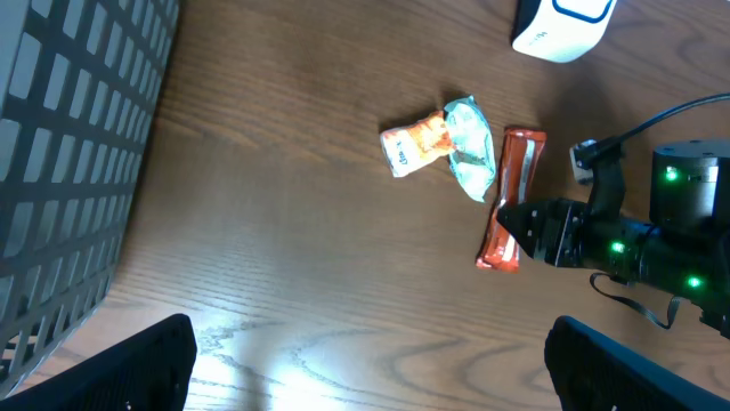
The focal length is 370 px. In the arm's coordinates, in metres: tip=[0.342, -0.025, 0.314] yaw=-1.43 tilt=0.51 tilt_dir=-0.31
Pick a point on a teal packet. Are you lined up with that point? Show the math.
Teal packet: pixel (472, 155)
Spot straight below the gripper: (295, 236)
Error right in the image ≈ 0.190 m
Error up in the image ≈ 0.091 m
Image right, in the arm's axes = (cos(yaw), sin(yaw)) = (cos(-1.43), sin(-1.43)) = (0.140, -0.990)
Image up, in the arm's axes = (-sin(yaw), cos(yaw)) = (0.990, 0.140)
Move = error right * image right + error up * image up = 0.190 * (0.140, -0.990) + 0.091 * (0.990, 0.140) = (0.117, -0.175) m
New position = tip + move = (0.342, -0.025) + (0.117, -0.175) = (0.459, -0.200) m
Distance to move = sqrt(0.117^2 + (-0.175)^2) = 0.211 m
Lined up (within 0.02 m)? 0.211 >= 0.02, so no
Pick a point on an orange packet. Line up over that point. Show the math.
Orange packet: pixel (522, 147)
Spot straight below the gripper: (295, 236)
Error right in the image ≈ 0.267 m
Error up in the image ≈ 0.107 m
Image right, in the arm's axes = (cos(yaw), sin(yaw)) = (cos(-1.43), sin(-1.43)) = (0.140, -0.990)
Image up, in the arm's axes = (-sin(yaw), cos(yaw)) = (0.990, 0.140)
Move = error right * image right + error up * image up = 0.267 * (0.140, -0.990) + 0.107 * (0.990, 0.140) = (0.143, -0.249) m
New position = tip + move = (0.342, -0.025) + (0.143, -0.249) = (0.485, -0.274) m
Distance to move = sqrt(0.143^2 + (-0.249)^2) = 0.287 m
Lined up already (within 0.02 m)? 0.287 >= 0.02, so no
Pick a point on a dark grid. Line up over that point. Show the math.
Dark grid: pixel (62, 216)
Spot straight below the gripper: (295, 236)
Error right in the image ≈ -0.142 m
Error up in the image ≈ 0.026 m
Image right, in the arm's axes = (cos(yaw), sin(yaw)) = (cos(-1.43), sin(-1.43)) = (0.140, -0.990)
Image up, in the arm's axes = (-sin(yaw), cos(yaw)) = (0.990, 0.140)
Move = error right * image right + error up * image up = -0.142 * (0.140, -0.990) + 0.026 * (0.990, 0.140) = (0.006, 0.144) m
New position = tip + move = (0.342, -0.025) + (0.006, 0.144) = (0.348, 0.119) m
Distance to move = sqrt(0.006^2 + 0.144^2) = 0.144 m
Lined up already (within 0.02 m)? 0.144 >= 0.02, so no
